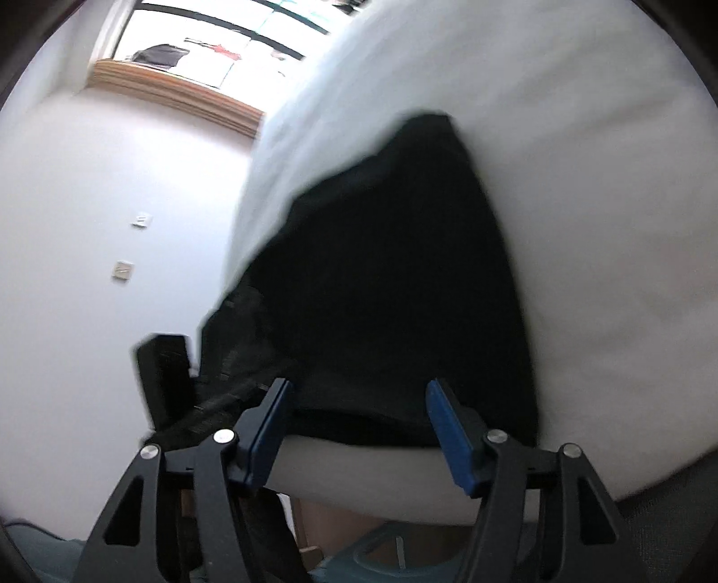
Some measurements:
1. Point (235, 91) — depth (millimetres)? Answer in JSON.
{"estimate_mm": 1685}
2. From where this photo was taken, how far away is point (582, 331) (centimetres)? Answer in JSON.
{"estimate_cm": 9.0}
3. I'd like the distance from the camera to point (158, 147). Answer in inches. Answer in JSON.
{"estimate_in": 49.4}
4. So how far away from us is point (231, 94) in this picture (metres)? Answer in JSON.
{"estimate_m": 1.628}
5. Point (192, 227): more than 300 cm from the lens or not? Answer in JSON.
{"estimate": false}
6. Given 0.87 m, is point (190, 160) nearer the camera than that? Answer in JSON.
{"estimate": false}
